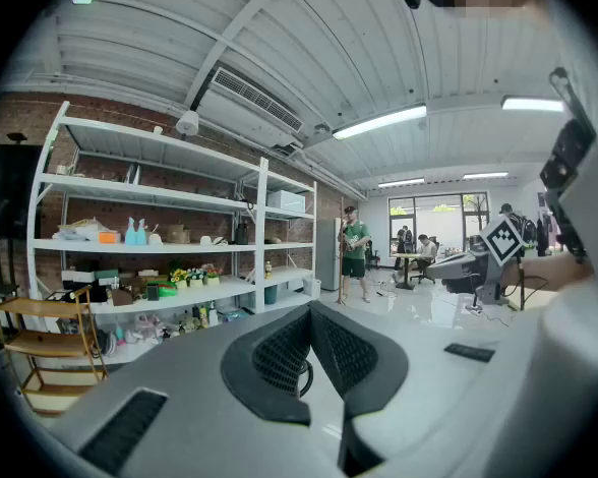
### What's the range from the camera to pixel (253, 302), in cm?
185.8cm

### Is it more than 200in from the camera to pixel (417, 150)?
no

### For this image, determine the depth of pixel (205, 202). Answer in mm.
1193mm

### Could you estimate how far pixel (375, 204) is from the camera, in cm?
527.1cm

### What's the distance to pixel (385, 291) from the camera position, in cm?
288.0cm

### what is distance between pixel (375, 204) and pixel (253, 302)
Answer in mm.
5270mm

